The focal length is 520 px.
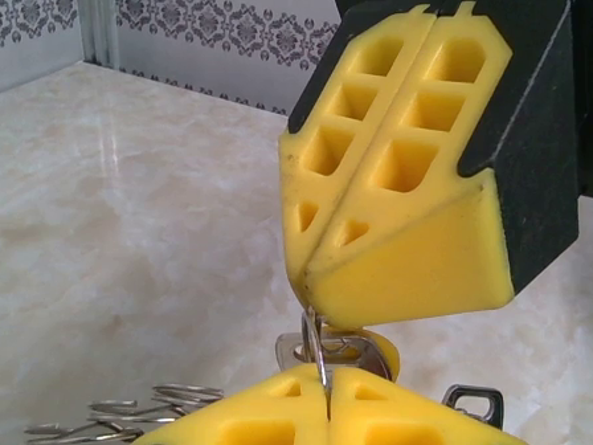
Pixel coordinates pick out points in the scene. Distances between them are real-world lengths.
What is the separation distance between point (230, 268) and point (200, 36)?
1.485 ft

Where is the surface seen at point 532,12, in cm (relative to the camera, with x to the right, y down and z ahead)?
(4.3, -3.8, 9.0)

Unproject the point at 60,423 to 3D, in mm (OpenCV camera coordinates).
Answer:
(-131, 111, 300)

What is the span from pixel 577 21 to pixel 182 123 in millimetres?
555

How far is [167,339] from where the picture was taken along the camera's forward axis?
0.355 metres

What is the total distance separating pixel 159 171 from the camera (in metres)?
0.527

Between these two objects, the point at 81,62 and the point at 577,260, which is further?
the point at 81,62

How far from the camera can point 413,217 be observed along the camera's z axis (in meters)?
0.088

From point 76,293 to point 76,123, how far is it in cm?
28.0

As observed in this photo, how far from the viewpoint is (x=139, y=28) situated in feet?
2.545

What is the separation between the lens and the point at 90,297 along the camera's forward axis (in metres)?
0.379

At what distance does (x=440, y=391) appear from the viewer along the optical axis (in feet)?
1.113

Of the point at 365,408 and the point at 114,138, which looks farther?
the point at 114,138

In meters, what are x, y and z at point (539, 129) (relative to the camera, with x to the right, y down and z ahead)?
(0.044, -0.017, 0.090)

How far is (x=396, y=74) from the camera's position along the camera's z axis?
104 mm

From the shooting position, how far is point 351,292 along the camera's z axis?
97 millimetres

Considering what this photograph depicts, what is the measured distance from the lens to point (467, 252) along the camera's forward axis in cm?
9.1

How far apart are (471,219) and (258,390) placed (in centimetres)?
4.4

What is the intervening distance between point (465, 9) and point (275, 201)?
0.407 metres

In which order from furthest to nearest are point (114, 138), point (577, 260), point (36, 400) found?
1. point (114, 138)
2. point (577, 260)
3. point (36, 400)

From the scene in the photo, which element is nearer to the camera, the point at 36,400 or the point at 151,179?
the point at 36,400

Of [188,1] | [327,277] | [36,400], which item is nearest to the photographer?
[327,277]

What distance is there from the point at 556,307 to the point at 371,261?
38.7cm
